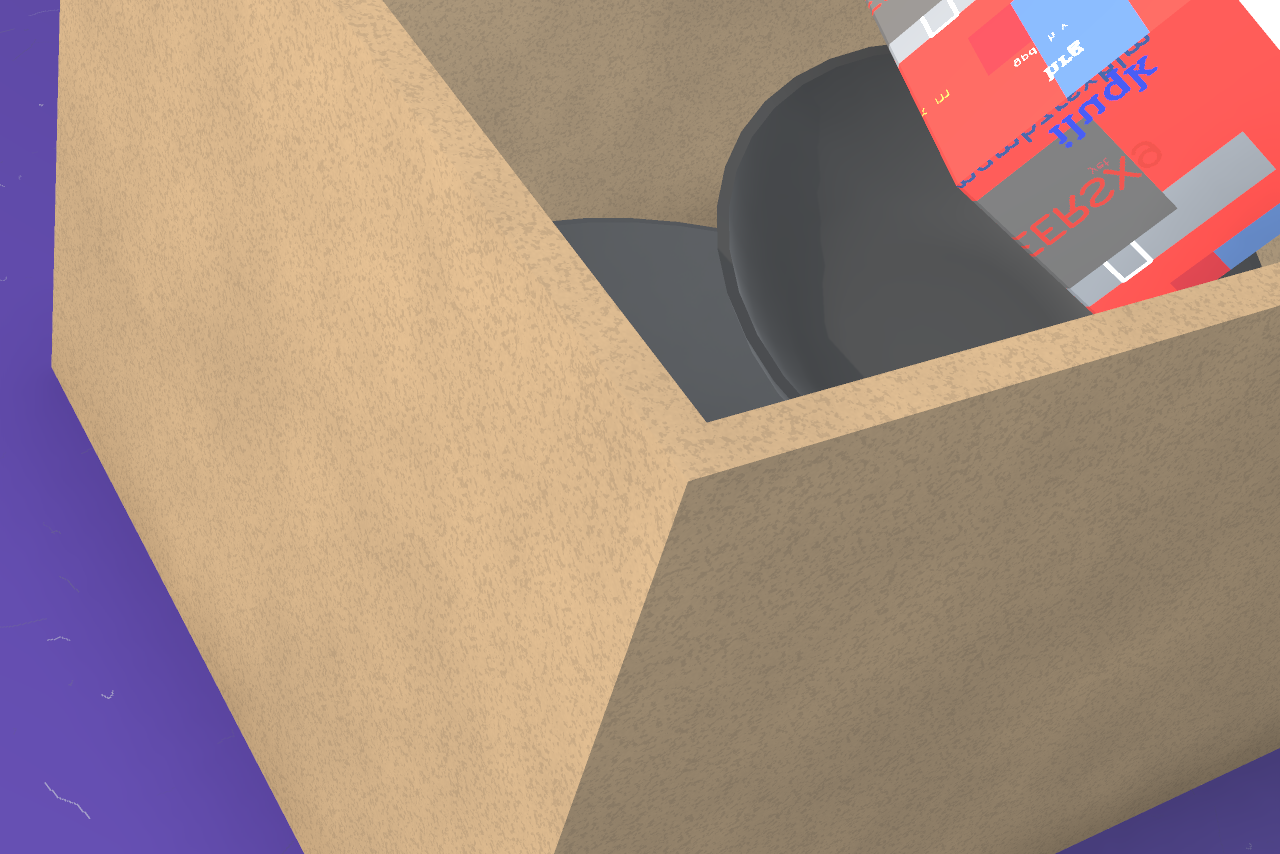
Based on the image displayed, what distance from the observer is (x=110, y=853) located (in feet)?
1.531

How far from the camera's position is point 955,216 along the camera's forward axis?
1.734 ft

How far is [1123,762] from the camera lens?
1.654ft

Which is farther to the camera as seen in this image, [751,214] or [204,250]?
[751,214]

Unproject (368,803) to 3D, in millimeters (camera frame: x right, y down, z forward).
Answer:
(-61, 84, 432)

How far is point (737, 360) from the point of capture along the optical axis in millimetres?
588

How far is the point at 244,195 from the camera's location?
1.343ft

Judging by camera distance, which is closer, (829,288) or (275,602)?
(275,602)

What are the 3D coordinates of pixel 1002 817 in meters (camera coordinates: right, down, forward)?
(0.090, 0.097, 0.483)

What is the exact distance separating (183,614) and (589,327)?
0.251 metres

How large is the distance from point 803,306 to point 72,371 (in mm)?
212

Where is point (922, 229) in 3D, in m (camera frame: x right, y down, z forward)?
(0.077, -0.054, 0.526)

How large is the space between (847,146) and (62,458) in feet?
0.777

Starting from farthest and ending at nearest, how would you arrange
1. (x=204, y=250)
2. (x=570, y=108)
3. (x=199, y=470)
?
(x=570, y=108), (x=199, y=470), (x=204, y=250)

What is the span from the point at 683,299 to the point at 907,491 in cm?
26.9

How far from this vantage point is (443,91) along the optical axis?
34.0cm

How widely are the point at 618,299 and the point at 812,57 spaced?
0.122 m

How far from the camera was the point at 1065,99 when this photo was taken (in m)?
0.382

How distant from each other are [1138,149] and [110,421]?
0.289m

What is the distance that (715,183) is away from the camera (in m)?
0.662

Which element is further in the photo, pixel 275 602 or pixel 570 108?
pixel 570 108

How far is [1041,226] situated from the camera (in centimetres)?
40.4

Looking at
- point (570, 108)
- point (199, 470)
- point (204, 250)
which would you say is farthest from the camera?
point (570, 108)
